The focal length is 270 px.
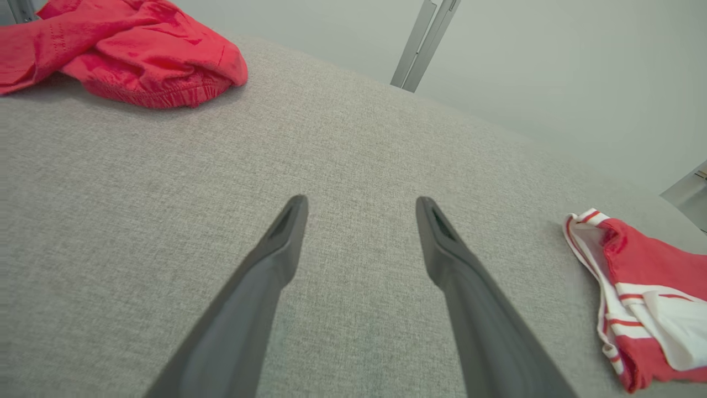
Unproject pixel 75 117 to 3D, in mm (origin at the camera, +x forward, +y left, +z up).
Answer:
(189, 205, 53)

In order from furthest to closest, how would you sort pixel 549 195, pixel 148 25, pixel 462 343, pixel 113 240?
pixel 549 195, pixel 148 25, pixel 113 240, pixel 462 343

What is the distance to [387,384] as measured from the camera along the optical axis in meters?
0.142

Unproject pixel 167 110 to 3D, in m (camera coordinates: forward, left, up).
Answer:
(0.218, 0.153, 0.066)

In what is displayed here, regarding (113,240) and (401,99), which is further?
(401,99)

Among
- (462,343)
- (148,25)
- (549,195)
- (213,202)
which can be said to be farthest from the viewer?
(549,195)

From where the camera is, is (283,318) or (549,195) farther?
(549,195)

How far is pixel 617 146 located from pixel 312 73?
94.6cm

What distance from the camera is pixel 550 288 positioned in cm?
21.3

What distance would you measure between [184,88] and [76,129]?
0.079 metres

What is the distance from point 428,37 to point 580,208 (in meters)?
0.525

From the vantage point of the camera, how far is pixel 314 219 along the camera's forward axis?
0.190 meters

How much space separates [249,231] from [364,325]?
0.090 metres

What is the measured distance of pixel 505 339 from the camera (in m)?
0.057

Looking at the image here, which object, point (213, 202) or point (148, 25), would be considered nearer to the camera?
point (213, 202)

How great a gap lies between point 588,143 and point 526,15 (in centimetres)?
44.1

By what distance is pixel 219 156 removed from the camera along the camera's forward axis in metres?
0.200

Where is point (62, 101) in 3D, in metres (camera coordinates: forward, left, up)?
(0.196, 0.226, 0.068)

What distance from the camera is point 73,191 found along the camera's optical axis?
0.501 feet

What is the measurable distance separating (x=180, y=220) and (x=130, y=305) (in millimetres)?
51

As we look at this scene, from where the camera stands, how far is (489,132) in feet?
1.303

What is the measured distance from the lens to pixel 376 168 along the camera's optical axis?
24.5 cm

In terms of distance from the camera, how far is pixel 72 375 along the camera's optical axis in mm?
107
